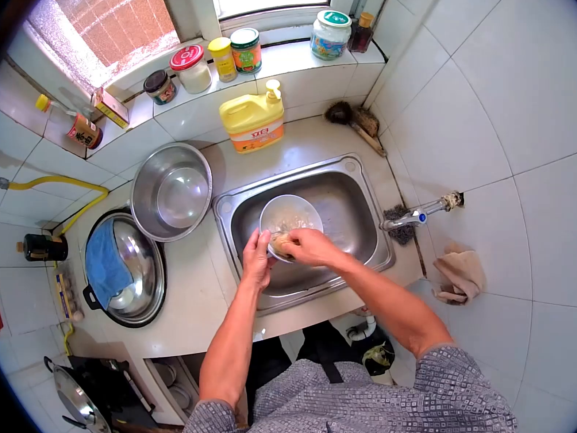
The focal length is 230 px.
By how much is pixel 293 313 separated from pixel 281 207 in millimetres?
311

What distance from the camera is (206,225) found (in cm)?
62.0

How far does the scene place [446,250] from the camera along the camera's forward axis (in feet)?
1.474

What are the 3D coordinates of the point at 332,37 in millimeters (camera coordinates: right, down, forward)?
(81, -370, 348)

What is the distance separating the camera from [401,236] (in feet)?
2.034

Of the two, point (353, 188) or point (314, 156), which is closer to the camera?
point (314, 156)

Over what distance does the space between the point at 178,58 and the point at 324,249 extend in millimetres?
484

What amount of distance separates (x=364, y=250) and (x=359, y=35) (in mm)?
641

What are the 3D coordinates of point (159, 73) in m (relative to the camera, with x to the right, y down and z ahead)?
(-0.281, -0.298, 0.345)

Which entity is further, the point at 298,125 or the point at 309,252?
the point at 298,125

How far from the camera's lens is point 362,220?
0.702 meters

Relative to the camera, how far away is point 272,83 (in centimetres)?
40.5

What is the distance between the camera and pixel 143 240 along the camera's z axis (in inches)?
23.72

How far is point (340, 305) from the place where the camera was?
24.84 inches

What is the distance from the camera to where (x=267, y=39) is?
16.16 inches

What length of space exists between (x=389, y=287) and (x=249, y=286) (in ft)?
0.957

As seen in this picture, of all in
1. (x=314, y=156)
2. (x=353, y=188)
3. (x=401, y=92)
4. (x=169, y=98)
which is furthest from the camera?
(x=353, y=188)

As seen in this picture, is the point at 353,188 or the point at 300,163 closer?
the point at 300,163

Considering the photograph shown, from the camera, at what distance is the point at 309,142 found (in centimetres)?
66.0

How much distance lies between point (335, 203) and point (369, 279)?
1.351ft

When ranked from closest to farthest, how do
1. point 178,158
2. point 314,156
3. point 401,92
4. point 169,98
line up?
1. point 169,98
2. point 401,92
3. point 178,158
4. point 314,156

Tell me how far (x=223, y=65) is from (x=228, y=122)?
0.134 metres

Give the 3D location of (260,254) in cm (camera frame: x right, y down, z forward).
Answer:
(-6.2, 8.3, 48.8)
